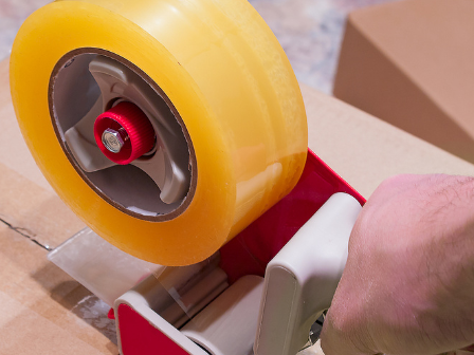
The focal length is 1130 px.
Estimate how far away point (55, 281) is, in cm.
58.5
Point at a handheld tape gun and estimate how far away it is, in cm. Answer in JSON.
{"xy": [197, 181], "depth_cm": 47.7}
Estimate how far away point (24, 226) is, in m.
0.611
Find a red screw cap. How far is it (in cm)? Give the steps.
Position in the image: (124, 133)
Edge pixels: (98, 116), (149, 150)
Apparent span = sqrt((149 - 98)**2 + (150 - 116)**2) = 61 px
True span ~ 2.6 cm
Depth = focal length * true span / apparent span = 1130 * 2.6 / 61 = 48.2 cm
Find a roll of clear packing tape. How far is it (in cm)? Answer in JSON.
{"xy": [182, 98], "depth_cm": 45.5}
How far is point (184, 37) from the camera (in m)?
0.456
